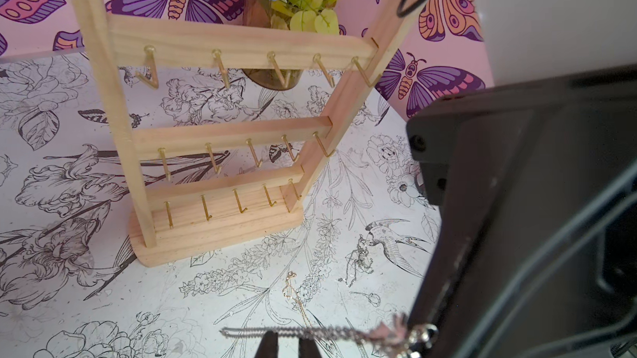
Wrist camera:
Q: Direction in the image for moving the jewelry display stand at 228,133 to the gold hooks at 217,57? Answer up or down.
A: Up
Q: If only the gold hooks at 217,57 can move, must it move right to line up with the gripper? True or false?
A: True
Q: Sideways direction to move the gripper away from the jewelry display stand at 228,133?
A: Right
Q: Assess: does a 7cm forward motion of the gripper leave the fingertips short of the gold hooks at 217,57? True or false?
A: True
